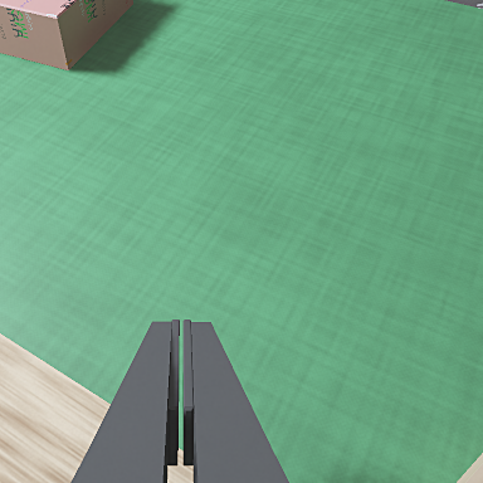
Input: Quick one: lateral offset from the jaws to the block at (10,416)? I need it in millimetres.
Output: 47 mm to the left or so.
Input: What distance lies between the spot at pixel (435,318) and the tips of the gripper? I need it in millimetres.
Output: My estimate: 105 mm.
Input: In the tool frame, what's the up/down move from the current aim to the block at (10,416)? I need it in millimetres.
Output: Just 24 mm down.
